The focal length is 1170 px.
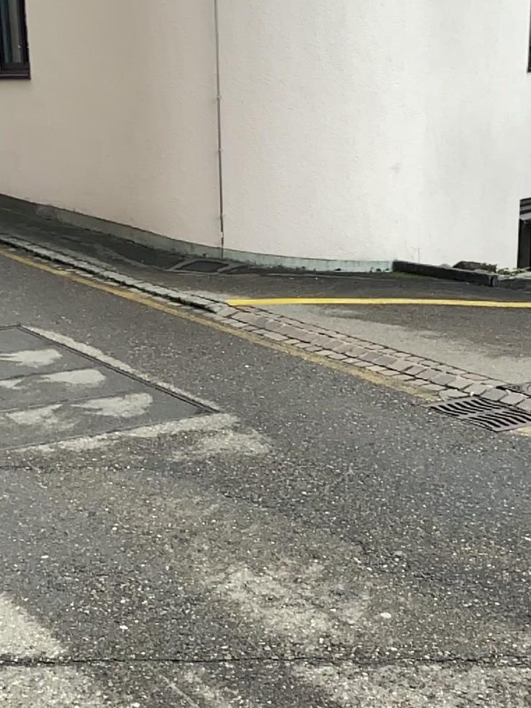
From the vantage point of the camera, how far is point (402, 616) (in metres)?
3.41

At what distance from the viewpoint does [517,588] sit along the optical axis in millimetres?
3621

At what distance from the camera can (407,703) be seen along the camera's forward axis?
2924 millimetres

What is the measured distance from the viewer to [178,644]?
3218 millimetres

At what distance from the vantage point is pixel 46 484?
4.42 meters

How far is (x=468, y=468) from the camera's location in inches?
189

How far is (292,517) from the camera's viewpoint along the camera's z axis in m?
4.15
